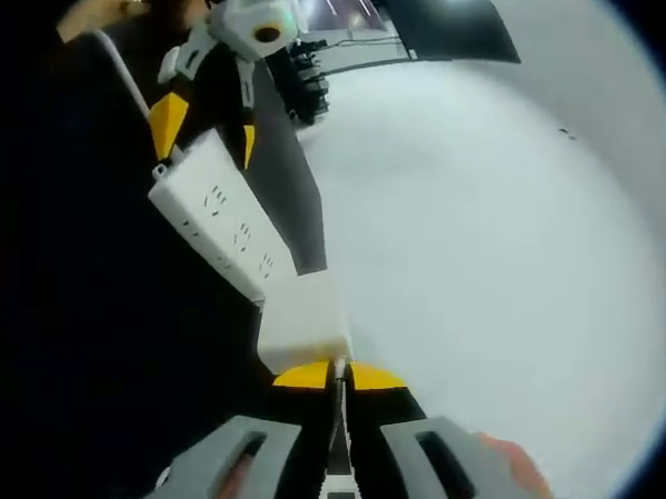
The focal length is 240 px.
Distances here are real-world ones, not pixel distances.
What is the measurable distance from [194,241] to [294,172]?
1.415 feet

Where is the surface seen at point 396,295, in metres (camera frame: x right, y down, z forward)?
(0.167, 0.120, 0.597)

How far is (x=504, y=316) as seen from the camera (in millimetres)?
476

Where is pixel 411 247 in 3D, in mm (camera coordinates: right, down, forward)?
(231, -7, 662)

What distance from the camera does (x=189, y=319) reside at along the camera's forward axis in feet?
0.478

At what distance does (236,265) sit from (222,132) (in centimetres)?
13.7

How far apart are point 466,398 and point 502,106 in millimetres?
1625

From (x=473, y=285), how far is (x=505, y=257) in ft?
0.491

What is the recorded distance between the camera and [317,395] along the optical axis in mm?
75

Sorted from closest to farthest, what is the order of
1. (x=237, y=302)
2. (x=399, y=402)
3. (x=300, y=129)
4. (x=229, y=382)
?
(x=399, y=402)
(x=229, y=382)
(x=237, y=302)
(x=300, y=129)

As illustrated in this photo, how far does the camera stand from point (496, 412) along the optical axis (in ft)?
1.156

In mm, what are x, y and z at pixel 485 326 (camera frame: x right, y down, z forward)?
(385, 193, 481)

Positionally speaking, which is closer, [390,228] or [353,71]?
[390,228]

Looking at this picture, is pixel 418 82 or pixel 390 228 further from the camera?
pixel 418 82

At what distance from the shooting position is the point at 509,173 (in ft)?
2.335

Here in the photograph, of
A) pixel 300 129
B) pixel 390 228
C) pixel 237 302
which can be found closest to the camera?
pixel 237 302

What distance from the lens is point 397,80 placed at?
1468 mm

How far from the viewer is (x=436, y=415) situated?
403 mm

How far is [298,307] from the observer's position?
0.135 metres

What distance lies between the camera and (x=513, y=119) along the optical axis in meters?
0.913

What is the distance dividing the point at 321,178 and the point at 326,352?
895mm

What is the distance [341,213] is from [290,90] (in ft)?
2.812

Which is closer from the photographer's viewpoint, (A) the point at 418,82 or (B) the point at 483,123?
(B) the point at 483,123
